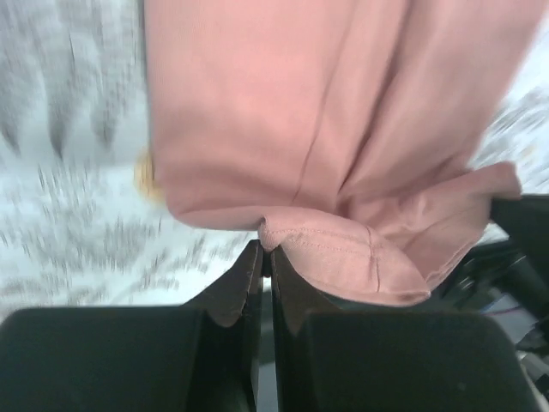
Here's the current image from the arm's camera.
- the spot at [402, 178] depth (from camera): 234 millimeters.
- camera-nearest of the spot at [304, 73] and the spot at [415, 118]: The spot at [304, 73].
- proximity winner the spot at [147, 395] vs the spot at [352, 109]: The spot at [147, 395].
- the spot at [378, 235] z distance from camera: 181 millimeters.
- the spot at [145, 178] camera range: 189 millimeters.
